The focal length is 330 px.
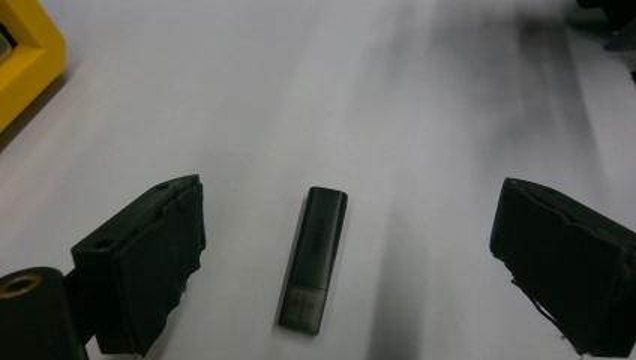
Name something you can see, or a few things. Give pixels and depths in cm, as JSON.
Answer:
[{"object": "stick", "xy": [315, 260], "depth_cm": 13.2}]

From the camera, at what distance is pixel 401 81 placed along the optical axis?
0.675ft

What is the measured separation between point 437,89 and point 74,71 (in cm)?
22.7

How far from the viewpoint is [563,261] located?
0.070 meters

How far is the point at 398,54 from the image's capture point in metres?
0.221

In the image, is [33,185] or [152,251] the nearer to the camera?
[152,251]

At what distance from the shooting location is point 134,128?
178 millimetres

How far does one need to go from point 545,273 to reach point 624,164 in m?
0.154

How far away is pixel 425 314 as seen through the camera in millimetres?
130

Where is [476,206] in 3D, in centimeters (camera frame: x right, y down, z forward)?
(7.7, 1.3, 15.8)

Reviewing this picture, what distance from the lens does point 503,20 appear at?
24.7 cm

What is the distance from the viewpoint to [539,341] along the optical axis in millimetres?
126

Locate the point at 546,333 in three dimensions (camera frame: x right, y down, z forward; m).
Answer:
(0.090, 0.061, 0.128)

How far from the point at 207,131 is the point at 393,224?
110 mm

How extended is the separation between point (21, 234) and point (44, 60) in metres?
0.097

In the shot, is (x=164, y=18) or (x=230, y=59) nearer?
(x=230, y=59)

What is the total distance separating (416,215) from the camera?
0.505 feet

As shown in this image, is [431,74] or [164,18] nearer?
[431,74]
